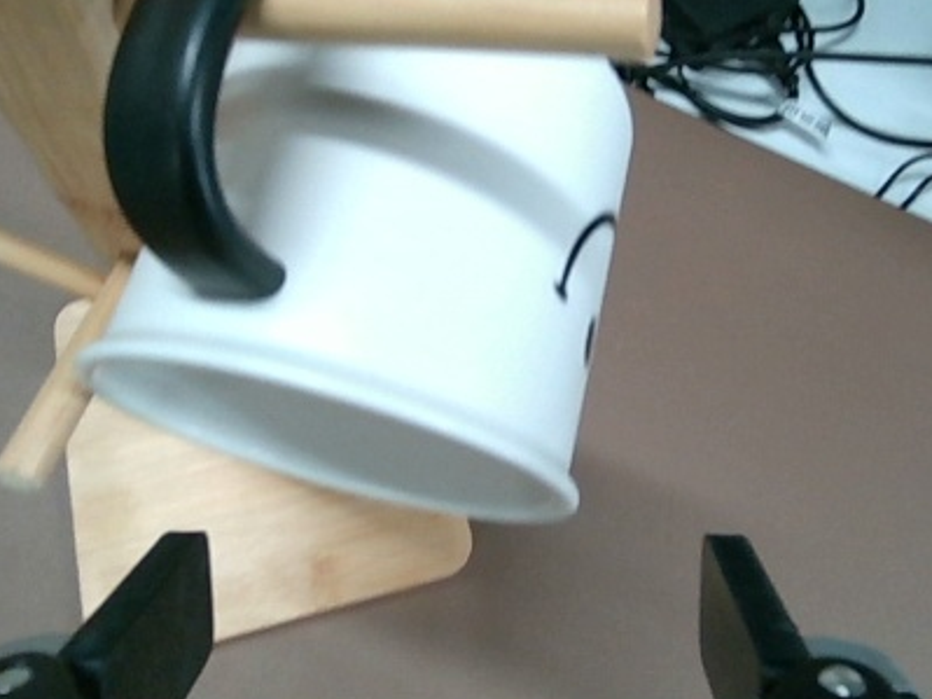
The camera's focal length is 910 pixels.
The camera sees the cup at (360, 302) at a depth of 0.138m.
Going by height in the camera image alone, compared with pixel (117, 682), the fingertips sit higher.
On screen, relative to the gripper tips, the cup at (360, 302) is higher.
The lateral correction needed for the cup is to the left.
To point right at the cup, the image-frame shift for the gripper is up.
